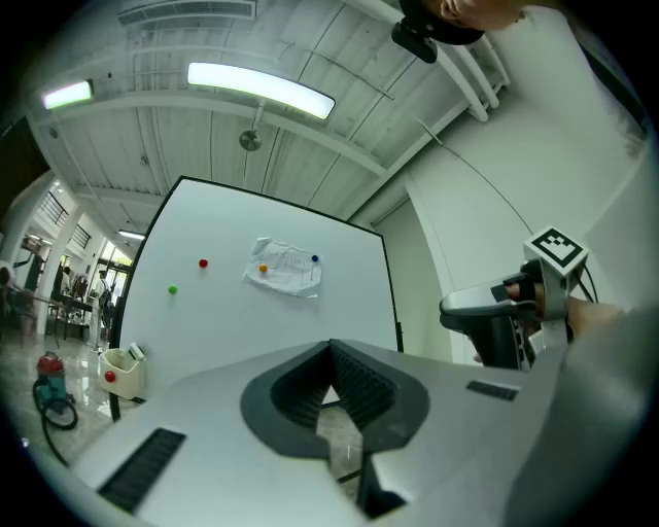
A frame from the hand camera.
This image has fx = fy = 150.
**Question:** What's the span of the paper along its longest direction (cm)? No need to be exact.
**Answer:** 30cm

**Question:** What's the distance to the paper from the camera position (cm)? No need to be exact.
**Answer:** 61cm

